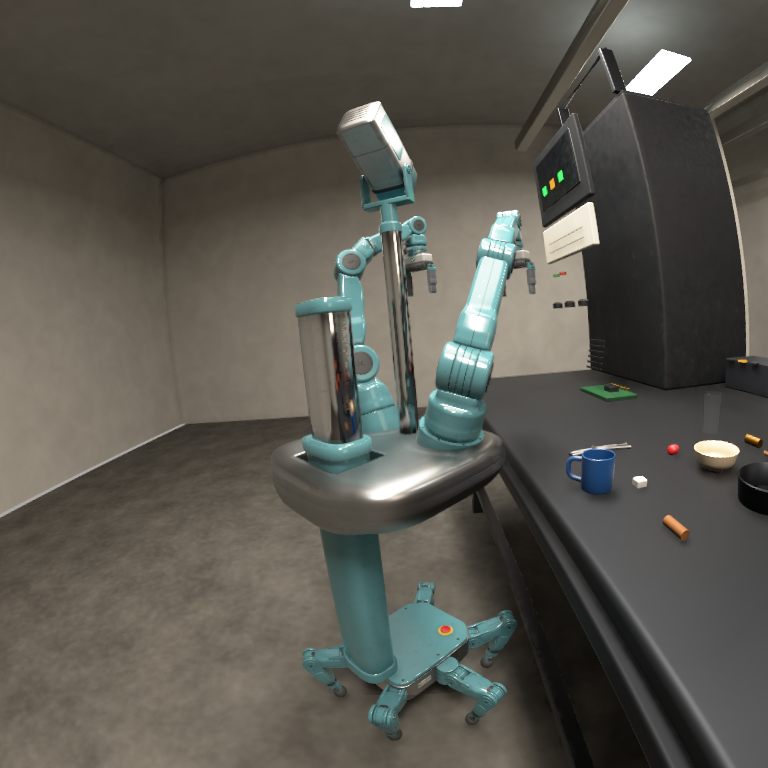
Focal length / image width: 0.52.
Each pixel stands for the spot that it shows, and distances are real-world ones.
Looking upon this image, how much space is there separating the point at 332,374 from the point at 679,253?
1.670 m

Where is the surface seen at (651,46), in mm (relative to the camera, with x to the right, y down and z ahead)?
(3003, -3789, 2542)

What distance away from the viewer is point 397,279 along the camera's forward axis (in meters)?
0.934

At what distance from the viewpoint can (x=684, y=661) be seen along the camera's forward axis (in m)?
0.266

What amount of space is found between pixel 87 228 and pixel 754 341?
9.605 metres

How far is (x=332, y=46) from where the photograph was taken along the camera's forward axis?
3055 mm

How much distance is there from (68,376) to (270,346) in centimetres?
299.9

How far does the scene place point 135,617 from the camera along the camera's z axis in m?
1.439

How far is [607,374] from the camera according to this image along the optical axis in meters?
2.078

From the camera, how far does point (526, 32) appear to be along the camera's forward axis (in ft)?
9.173

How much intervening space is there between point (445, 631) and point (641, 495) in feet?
2.507

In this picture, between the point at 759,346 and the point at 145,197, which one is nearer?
the point at 759,346

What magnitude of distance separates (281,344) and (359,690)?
519.6 cm

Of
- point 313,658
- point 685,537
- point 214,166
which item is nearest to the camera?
point 685,537

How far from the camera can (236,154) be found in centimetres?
529.8

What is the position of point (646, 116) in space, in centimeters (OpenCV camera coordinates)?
(125.2, -127.6, 128.9)

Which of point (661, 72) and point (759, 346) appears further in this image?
point (759, 346)

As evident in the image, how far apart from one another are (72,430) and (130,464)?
0.840m

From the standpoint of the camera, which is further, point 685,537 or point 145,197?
point 145,197

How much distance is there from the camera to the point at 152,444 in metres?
4.858

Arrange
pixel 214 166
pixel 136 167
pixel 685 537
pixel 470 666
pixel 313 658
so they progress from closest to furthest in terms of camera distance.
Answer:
pixel 685 537 < pixel 313 658 < pixel 470 666 < pixel 136 167 < pixel 214 166

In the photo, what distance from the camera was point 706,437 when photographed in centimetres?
87.6

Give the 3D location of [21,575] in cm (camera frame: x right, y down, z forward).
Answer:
(-233.9, 123.6, 157.2)
